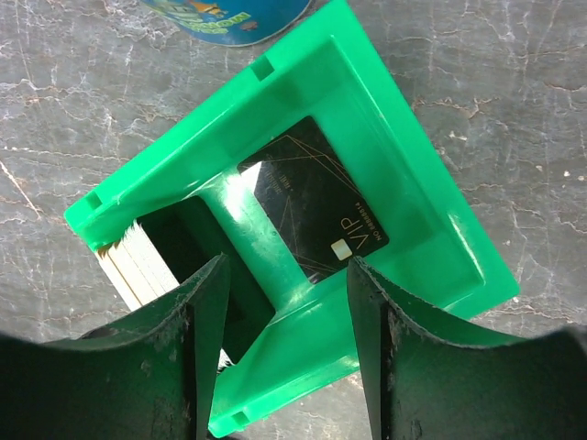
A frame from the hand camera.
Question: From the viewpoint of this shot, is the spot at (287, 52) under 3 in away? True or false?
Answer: false

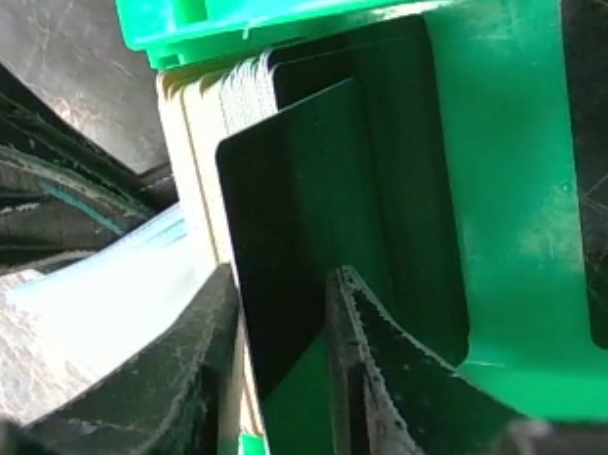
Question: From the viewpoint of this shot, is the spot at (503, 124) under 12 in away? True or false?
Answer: true

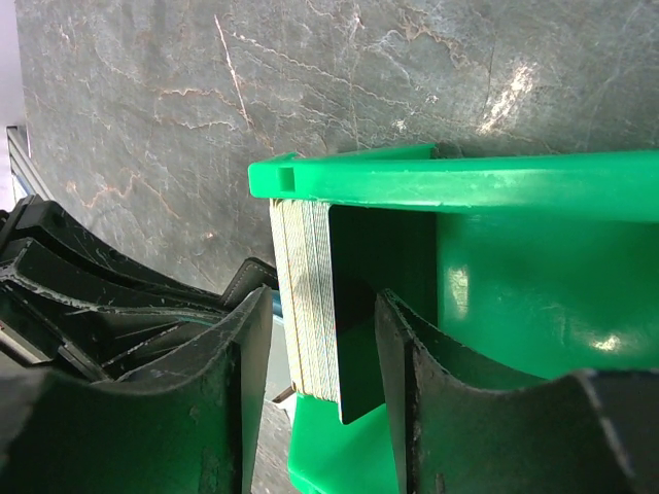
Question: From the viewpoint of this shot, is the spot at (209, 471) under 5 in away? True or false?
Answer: true

